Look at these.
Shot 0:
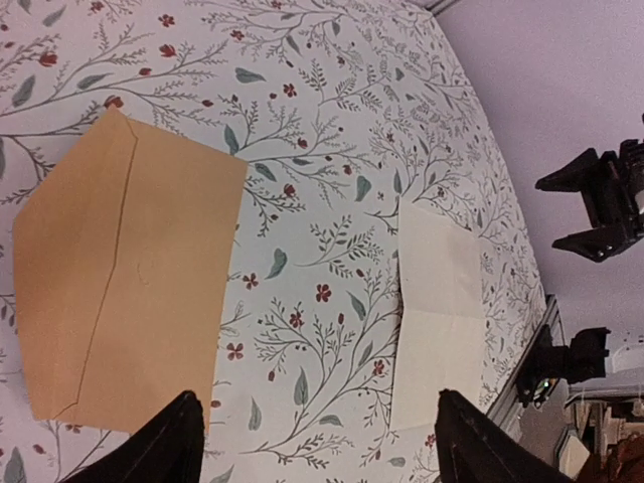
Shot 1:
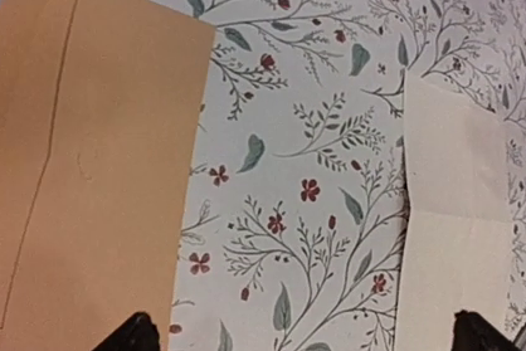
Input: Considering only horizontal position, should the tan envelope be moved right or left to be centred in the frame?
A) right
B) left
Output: A
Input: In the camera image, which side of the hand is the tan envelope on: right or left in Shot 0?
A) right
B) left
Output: B
